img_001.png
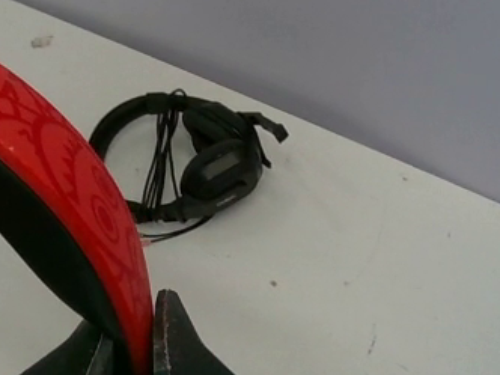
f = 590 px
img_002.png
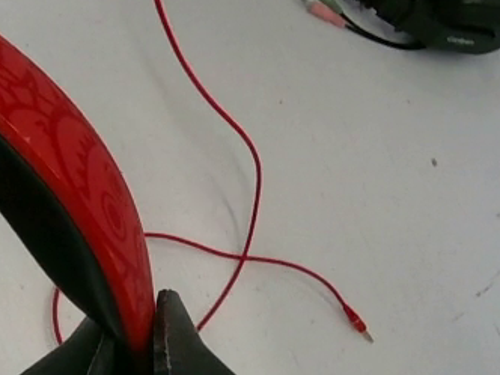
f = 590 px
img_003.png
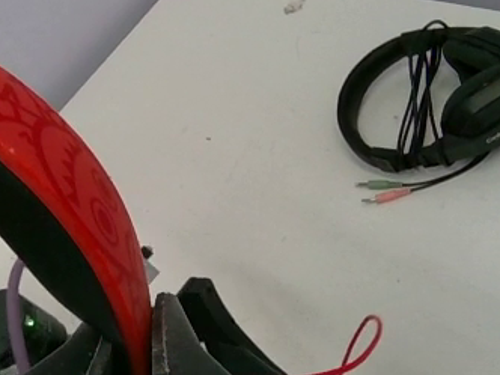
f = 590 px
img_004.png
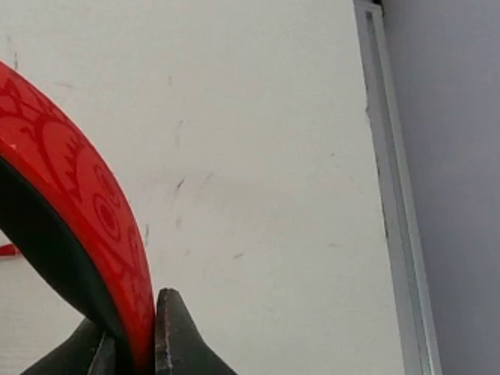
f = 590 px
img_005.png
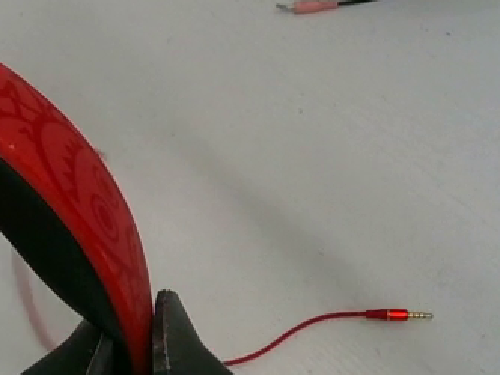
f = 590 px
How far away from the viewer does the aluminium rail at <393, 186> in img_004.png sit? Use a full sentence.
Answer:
In camera coordinates, the aluminium rail at <393, 186> in img_004.png has a depth of 496 millimeters.
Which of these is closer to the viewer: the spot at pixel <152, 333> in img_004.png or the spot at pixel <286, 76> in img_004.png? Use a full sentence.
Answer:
Of the spot at pixel <152, 333> in img_004.png and the spot at pixel <286, 76> in img_004.png, the one in front from the camera's view is the spot at pixel <152, 333> in img_004.png.
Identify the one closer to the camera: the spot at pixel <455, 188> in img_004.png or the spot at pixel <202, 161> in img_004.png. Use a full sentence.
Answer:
Between the spot at pixel <455, 188> in img_004.png and the spot at pixel <202, 161> in img_004.png, the one more in the foreground is the spot at pixel <202, 161> in img_004.png.
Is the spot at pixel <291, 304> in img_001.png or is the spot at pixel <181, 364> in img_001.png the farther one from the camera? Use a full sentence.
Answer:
From the camera's viewpoint, the farther of the spot at pixel <291, 304> in img_001.png and the spot at pixel <181, 364> in img_001.png is the spot at pixel <291, 304> in img_001.png.
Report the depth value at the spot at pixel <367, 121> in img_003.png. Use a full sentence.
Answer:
The spot at pixel <367, 121> in img_003.png has a depth from the camera of 683 millimeters.
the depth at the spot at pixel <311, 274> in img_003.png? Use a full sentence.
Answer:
Relative to the camera, the spot at pixel <311, 274> in img_003.png sits at a depth of 601 millimeters.
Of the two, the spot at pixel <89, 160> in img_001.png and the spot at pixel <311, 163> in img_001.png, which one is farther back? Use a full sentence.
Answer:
Measured from the camera, the farther of the spot at pixel <89, 160> in img_001.png and the spot at pixel <311, 163> in img_001.png is the spot at pixel <311, 163> in img_001.png.
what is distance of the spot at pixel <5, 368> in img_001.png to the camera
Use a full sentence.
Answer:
In camera coordinates, the spot at pixel <5, 368> in img_001.png has a depth of 529 millimeters.
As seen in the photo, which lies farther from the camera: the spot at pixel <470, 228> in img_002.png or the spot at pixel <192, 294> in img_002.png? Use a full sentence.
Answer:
Measured from the camera, the farther of the spot at pixel <470, 228> in img_002.png and the spot at pixel <192, 294> in img_002.png is the spot at pixel <470, 228> in img_002.png.
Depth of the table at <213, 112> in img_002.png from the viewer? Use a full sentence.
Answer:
The table at <213, 112> in img_002.png lies at roughly 448 millimeters from the camera.
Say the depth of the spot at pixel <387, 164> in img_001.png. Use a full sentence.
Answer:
Judging by eye, the spot at pixel <387, 164> in img_001.png is 712 millimeters from the camera.
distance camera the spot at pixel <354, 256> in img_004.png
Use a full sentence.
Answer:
The estimated depth of the spot at pixel <354, 256> in img_004.png from the camera is 432 millimeters.
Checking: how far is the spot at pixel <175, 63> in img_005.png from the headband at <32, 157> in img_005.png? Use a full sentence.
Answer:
The spot at pixel <175, 63> in img_005.png and the headband at <32, 157> in img_005.png are 398 millimeters apart.
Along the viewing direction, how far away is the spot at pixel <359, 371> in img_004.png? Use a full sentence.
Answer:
The camera is separated from the spot at pixel <359, 371> in img_004.png by 395 millimeters.
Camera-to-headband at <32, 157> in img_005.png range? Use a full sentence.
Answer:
The headband at <32, 157> in img_005.png is at a depth of 91 millimeters.
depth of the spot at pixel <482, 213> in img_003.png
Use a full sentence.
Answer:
Measured from the camera, the spot at pixel <482, 213> in img_003.png is 575 millimeters away.
